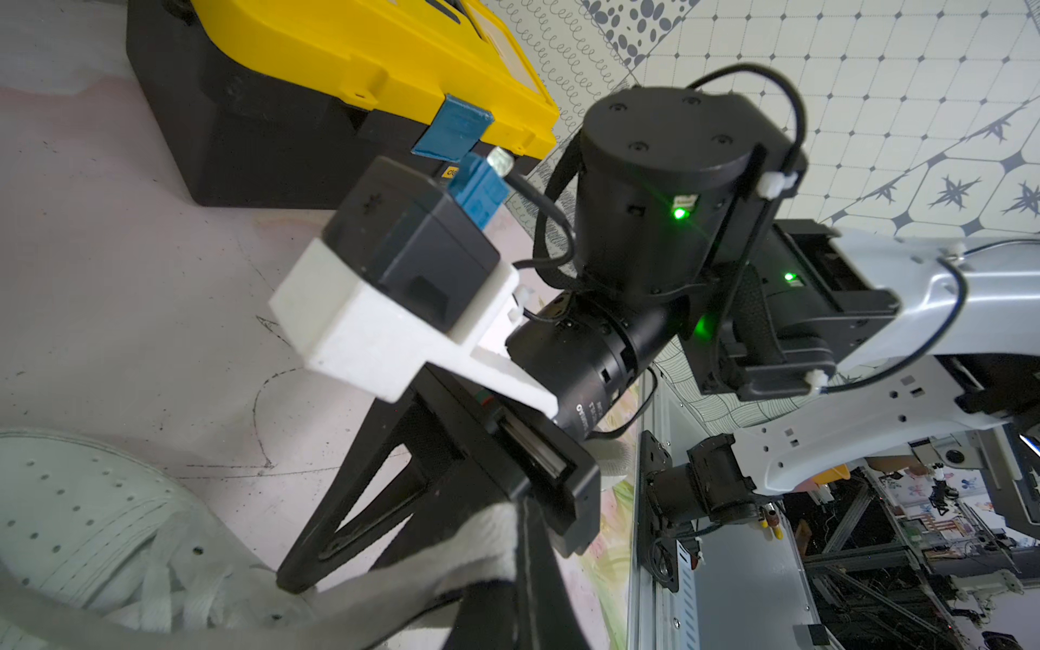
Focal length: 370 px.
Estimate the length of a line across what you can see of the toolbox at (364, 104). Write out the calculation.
Real size ≈ 35.5 cm
Edge pixels: (149, 104), (554, 104)
Size in the image = 554 - 149 = 405 px
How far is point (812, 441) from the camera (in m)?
0.35
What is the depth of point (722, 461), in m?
0.42
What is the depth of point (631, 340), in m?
0.17
